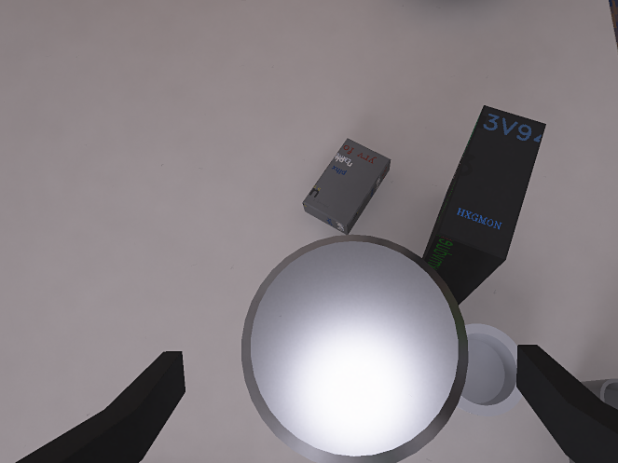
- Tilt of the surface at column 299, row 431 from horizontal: 1 degree
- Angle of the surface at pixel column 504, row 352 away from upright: 4 degrees
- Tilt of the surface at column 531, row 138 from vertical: 90 degrees
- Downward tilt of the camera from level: 68 degrees
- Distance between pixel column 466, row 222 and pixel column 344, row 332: 6.9 cm
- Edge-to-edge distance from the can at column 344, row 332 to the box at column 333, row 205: 3.9 cm
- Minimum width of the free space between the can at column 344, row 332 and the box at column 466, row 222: 1.7 cm
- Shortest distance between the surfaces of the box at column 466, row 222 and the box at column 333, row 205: 3.9 cm
